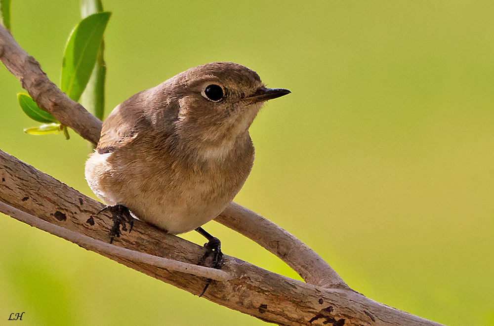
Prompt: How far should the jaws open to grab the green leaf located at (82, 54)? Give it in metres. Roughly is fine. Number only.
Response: 0.01

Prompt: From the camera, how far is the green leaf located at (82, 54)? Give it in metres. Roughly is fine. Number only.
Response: 0.28

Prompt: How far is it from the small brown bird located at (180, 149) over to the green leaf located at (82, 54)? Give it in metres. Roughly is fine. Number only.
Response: 0.06

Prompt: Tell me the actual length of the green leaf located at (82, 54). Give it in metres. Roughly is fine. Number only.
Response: 0.03

